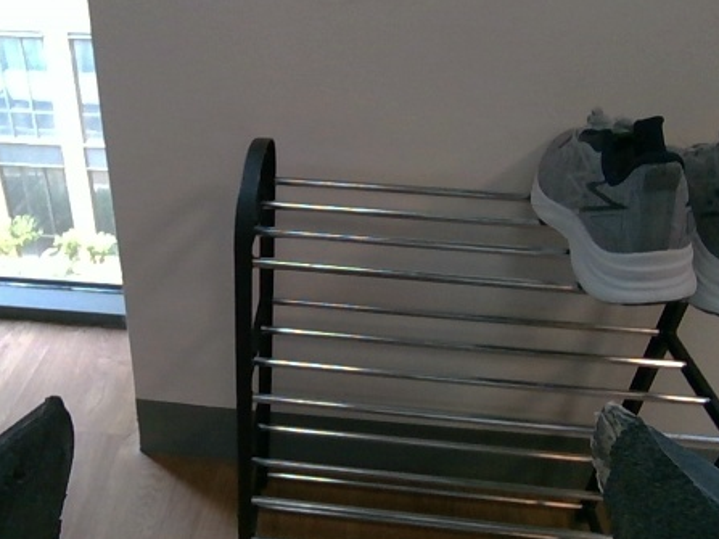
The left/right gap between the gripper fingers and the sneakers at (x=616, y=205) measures 24 centimeters to the right.
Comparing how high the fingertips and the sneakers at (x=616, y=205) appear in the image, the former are lower.
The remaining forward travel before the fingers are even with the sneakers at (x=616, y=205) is 35 centimeters.
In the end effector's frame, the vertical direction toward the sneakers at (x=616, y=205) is down.
